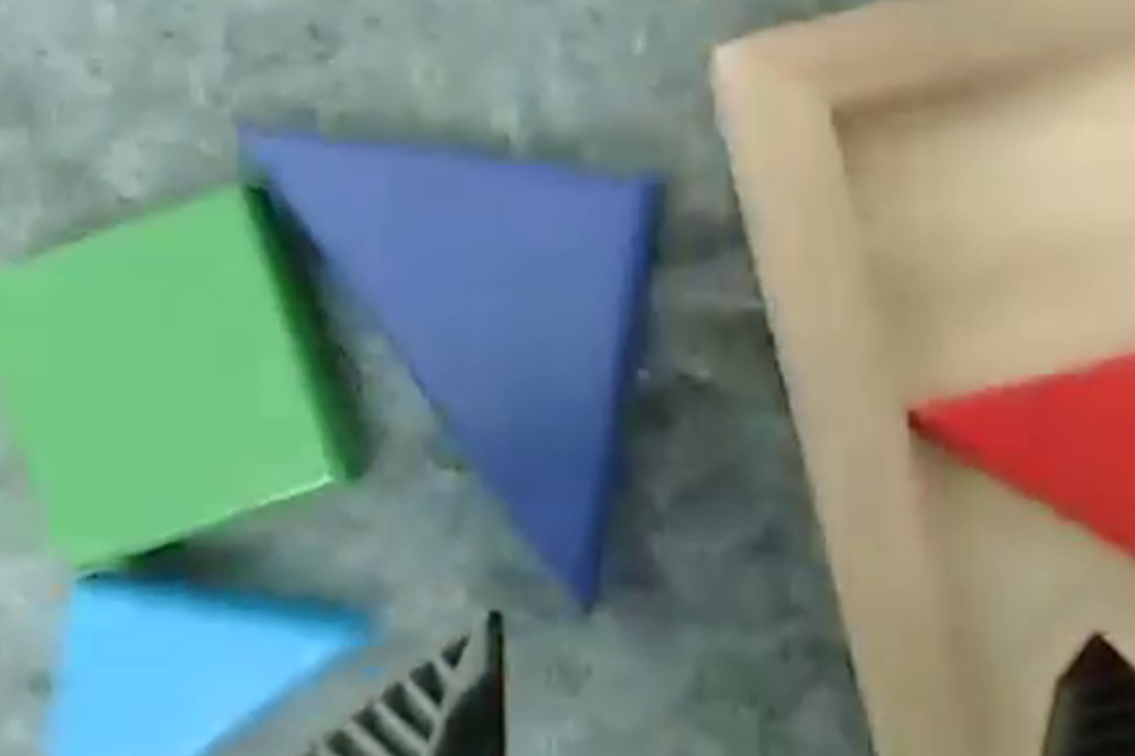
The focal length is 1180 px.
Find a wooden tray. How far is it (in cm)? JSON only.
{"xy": [806, 330], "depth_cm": 12.7}
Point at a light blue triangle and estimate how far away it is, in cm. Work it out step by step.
Position in the image: (150, 681)
Edges: (78, 580), (203, 751)
Size in pixels = √((203 - 78)² + (751 - 580)²) = 212 px
True size ≈ 2.4 cm
Depth = focal length · true size / size in pixels = 1180 · 2.4 / 212 = 13.4 cm
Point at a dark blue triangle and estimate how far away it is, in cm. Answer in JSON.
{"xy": [495, 315], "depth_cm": 13.0}
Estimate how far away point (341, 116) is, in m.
0.14
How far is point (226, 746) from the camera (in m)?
0.14
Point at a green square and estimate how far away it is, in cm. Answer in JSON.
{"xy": [150, 367], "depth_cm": 13.1}
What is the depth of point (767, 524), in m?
0.14
